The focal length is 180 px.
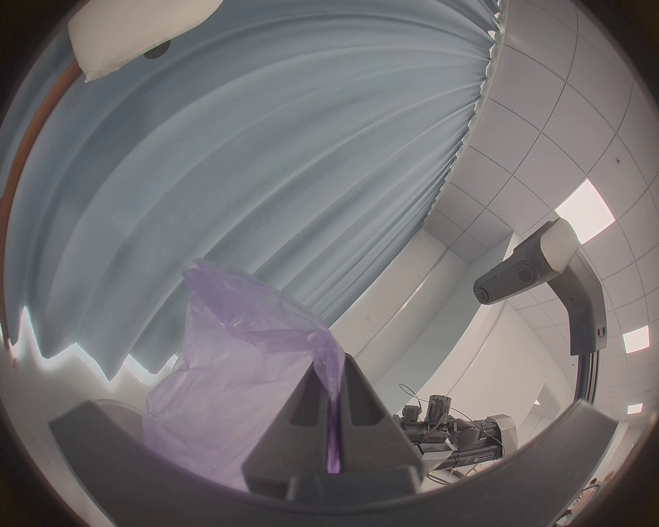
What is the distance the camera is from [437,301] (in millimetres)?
2450

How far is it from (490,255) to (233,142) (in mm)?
2853

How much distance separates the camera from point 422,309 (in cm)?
244.8

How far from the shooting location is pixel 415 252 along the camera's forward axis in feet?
8.883

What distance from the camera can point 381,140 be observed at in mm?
548

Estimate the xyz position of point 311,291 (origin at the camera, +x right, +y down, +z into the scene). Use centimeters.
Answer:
(-9.7, 15.2, 97.0)

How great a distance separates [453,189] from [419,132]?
179.2 cm

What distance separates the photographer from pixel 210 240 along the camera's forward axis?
30.7 centimetres

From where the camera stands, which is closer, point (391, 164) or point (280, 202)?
point (280, 202)

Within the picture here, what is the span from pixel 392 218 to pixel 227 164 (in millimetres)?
1093

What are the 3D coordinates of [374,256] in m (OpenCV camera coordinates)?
(0.391, -0.067, 1.499)

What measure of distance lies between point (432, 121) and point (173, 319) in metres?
1.293

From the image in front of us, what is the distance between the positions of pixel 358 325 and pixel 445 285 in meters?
1.525

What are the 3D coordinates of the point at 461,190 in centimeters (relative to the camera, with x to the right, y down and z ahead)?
(165.9, -92.4, 181.0)

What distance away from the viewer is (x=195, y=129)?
0.185 metres

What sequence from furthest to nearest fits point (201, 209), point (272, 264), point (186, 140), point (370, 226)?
1. point (370, 226)
2. point (272, 264)
3. point (201, 209)
4. point (186, 140)

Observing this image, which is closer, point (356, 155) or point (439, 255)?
point (356, 155)

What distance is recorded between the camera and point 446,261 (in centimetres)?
260.1

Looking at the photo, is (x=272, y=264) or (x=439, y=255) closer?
(x=272, y=264)

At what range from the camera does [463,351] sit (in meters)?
1.279

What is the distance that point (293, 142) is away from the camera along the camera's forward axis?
0.327m

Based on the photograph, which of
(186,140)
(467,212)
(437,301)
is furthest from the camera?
(437,301)

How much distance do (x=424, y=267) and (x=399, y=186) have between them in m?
2.145
